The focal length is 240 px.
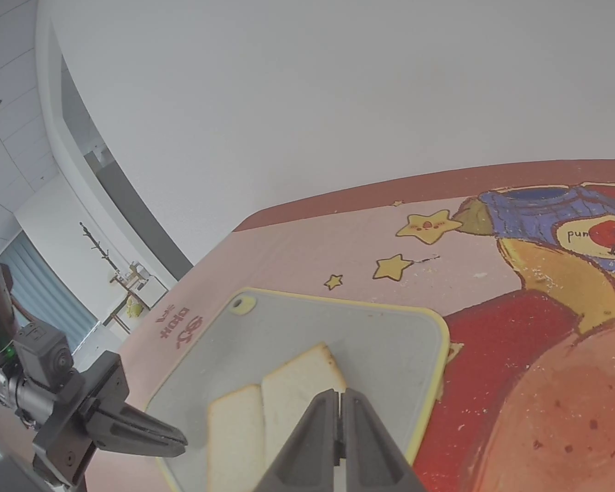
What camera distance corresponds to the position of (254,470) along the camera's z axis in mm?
99

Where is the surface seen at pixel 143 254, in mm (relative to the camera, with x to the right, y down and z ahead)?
(-1798, 58, 2382)

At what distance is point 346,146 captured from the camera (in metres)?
0.401

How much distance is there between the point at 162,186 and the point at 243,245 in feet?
2.406

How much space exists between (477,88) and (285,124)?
331mm

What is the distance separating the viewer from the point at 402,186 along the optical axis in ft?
1.128

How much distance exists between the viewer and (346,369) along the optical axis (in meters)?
0.144

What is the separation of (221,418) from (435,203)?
305 millimetres

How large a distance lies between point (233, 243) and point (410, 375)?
1.510ft

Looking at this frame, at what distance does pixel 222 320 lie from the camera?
0.903 ft

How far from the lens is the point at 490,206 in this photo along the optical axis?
20.7 cm

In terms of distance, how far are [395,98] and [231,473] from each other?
43.8 centimetres

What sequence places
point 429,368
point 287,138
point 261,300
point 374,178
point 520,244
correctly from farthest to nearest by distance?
point 287,138 > point 374,178 > point 261,300 > point 520,244 > point 429,368

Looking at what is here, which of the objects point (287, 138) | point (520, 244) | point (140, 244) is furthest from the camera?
point (140, 244)

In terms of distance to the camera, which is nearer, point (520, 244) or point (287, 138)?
point (520, 244)

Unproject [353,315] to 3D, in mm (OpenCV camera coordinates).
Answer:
(36, 55, 181)

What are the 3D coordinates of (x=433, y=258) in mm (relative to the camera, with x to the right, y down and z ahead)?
(108, 9, 189)

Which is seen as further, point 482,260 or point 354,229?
point 354,229

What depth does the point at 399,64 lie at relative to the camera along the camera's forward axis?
0.888 ft

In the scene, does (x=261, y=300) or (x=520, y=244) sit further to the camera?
(x=261, y=300)

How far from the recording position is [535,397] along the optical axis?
0.070m

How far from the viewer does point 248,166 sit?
574 mm

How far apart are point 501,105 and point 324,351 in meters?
0.354
